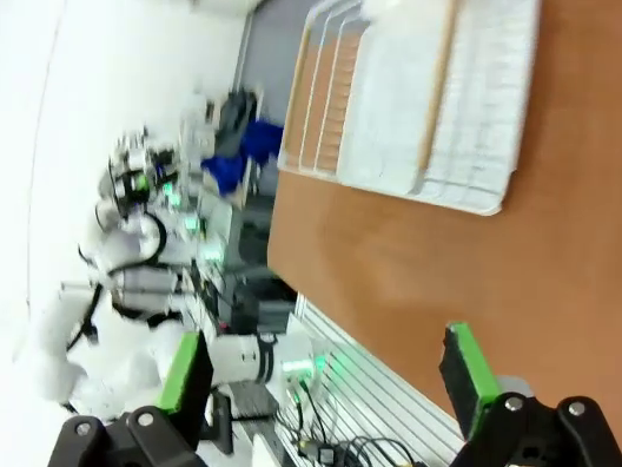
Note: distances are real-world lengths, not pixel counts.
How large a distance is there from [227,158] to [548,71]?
5.788ft

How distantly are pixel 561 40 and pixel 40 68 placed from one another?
18.247ft

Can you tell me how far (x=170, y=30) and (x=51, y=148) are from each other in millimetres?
2092

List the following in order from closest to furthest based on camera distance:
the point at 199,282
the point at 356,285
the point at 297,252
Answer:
the point at 356,285, the point at 297,252, the point at 199,282

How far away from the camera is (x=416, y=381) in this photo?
0.582 metres

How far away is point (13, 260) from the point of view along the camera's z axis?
4709 mm

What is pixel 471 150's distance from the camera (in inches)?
20.61

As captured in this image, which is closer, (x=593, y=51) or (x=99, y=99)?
(x=593, y=51)

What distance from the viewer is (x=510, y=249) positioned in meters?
0.458

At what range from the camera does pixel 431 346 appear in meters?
0.564

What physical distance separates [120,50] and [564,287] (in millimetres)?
5453

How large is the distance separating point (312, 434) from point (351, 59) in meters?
0.926

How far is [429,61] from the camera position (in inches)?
24.56

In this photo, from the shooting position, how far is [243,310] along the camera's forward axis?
2.428 metres

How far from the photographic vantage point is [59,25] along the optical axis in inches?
162.79

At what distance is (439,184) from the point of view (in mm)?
580

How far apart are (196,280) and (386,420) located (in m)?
1.920

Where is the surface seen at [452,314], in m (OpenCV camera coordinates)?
(0.187, 0.107, 0.535)

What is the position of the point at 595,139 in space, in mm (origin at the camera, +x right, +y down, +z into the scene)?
(288, -96, 359)

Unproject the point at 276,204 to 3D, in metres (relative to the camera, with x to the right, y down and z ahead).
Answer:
(-0.097, -0.080, 1.178)

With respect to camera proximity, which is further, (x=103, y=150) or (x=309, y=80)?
(x=103, y=150)

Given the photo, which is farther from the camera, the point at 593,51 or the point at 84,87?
the point at 84,87

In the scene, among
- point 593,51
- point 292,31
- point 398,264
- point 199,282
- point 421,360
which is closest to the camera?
point 593,51
